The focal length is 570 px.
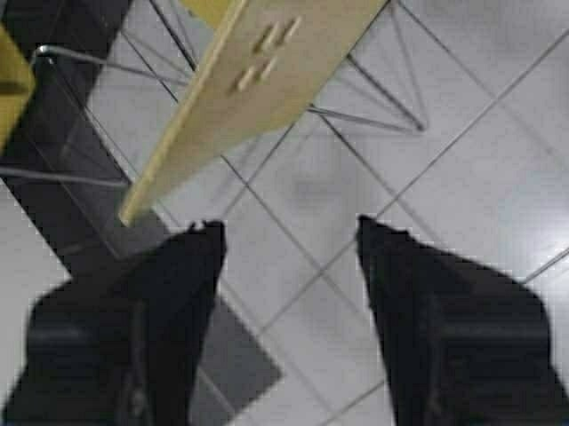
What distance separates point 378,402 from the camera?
1.290 m

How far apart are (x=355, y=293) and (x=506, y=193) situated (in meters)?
0.401

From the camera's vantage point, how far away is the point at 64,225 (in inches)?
65.28

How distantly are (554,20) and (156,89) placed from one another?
0.937 metres

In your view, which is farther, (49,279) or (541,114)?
(49,279)

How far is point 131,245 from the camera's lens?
1.636 m

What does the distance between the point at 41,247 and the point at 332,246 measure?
851 mm

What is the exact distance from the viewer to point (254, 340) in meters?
1.465

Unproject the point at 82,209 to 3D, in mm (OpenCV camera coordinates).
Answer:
(-685, 37, 1723)

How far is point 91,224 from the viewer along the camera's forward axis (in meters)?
1.715

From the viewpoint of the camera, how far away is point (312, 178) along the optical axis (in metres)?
1.240

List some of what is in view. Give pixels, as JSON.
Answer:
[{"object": "backrest", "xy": [268, 62]}]

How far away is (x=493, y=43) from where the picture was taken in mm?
969

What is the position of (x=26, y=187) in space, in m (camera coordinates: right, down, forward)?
(-0.827, -0.029, 1.666)

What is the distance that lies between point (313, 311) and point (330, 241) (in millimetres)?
189

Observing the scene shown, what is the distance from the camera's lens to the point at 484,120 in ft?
3.319

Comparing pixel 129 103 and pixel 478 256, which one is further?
pixel 129 103

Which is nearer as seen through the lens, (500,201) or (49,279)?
(500,201)
